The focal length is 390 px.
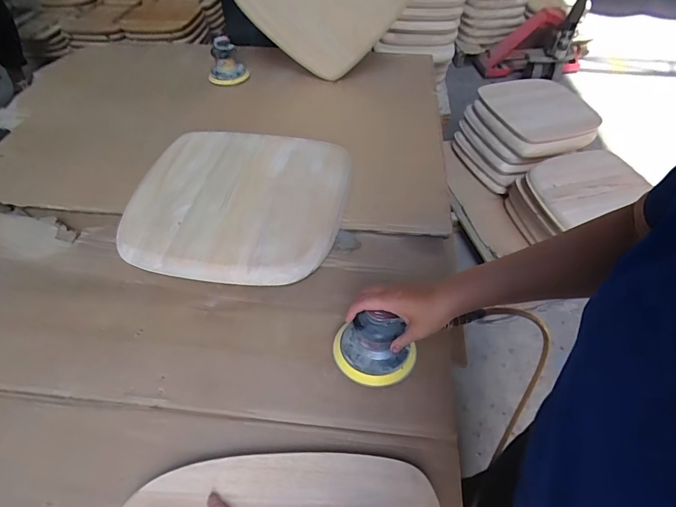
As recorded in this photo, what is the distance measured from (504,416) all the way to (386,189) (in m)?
0.865

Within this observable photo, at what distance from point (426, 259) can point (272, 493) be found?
0.446 meters

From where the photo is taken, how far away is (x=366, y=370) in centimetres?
53.3

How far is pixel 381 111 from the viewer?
118.3 centimetres

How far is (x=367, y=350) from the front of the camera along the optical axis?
1.749ft

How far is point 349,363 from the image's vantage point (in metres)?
0.541

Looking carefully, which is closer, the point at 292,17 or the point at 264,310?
the point at 264,310

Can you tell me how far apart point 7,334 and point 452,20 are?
1975 millimetres

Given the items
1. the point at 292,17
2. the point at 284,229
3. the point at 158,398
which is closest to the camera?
the point at 158,398

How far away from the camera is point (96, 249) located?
0.729 metres

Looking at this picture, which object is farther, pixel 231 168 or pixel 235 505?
pixel 231 168

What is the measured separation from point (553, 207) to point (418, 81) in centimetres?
63.7

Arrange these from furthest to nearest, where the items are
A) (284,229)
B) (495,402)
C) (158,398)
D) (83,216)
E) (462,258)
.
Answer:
1. (462,258)
2. (495,402)
3. (83,216)
4. (284,229)
5. (158,398)

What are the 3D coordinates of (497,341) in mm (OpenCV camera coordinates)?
(582, 319, 1409)

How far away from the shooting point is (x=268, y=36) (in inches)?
42.61

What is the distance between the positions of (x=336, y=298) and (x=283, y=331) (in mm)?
105

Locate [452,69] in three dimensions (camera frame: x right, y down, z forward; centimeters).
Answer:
(67.6, -108.4, 227.4)

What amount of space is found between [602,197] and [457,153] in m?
0.630

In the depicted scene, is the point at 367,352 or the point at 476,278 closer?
the point at 476,278

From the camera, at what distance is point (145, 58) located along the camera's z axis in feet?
3.642

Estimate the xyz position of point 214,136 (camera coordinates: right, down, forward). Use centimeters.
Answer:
(-27.9, -26.3, 87.1)

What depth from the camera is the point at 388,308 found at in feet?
1.633

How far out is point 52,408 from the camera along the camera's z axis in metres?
0.571
